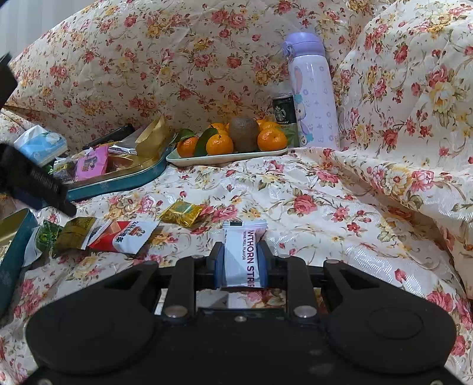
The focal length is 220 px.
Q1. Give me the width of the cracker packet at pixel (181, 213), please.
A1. 2.4 cm

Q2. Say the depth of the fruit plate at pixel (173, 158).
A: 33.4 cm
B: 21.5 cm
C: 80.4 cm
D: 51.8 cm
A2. A

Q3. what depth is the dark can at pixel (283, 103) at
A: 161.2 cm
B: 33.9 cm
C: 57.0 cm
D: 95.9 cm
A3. B

